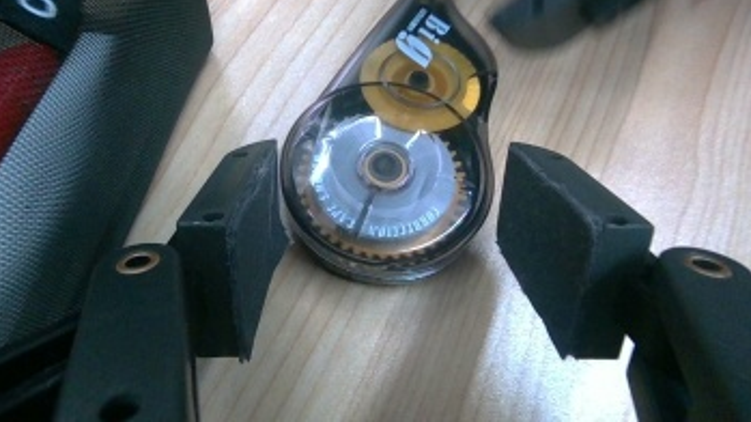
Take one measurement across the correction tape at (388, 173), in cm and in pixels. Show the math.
Real size ≈ 4.1 cm
Edge pixels: (339, 73), (490, 198)
Size in pixels = √((490 − 339)² + (198 − 73)²) = 196 px
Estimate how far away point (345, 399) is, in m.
0.098
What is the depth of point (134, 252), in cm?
6.6
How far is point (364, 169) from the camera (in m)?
0.090
